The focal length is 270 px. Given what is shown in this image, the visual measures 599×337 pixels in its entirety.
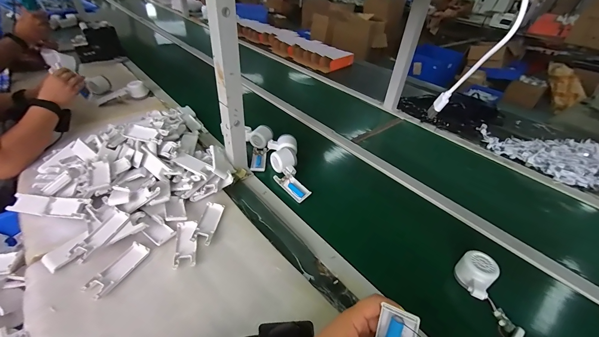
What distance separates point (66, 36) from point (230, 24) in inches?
66.51

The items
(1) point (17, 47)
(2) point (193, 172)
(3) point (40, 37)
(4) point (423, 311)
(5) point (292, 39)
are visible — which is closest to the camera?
(4) point (423, 311)

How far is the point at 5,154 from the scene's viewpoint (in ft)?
2.177

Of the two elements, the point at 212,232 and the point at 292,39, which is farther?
the point at 292,39

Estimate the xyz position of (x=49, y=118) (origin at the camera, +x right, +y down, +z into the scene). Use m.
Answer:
(-0.656, -0.132, 0.697)

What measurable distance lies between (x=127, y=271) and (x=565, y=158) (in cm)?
115.0

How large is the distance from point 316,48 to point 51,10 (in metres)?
1.586

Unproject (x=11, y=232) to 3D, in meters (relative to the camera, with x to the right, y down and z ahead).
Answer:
(-0.652, 0.146, 0.603)

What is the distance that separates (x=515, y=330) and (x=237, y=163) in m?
0.626

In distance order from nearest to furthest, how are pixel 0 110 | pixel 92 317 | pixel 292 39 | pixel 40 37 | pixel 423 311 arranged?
pixel 92 317, pixel 423 311, pixel 0 110, pixel 40 37, pixel 292 39

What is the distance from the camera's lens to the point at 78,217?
19.79 inches

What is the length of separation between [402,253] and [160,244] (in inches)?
19.59

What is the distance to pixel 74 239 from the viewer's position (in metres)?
0.479

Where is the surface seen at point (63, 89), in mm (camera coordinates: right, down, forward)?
(-676, -227, 761)

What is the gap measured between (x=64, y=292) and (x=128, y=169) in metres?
0.249

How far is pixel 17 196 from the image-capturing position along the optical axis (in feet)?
1.767

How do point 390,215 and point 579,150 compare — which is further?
point 579,150

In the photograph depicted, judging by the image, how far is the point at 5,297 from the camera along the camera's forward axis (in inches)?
17.55

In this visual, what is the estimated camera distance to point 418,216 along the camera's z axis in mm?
598

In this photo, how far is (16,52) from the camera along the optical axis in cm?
95.5

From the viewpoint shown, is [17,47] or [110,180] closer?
[110,180]

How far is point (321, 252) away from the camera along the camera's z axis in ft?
1.720

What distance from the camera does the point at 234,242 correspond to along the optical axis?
52.6 centimetres
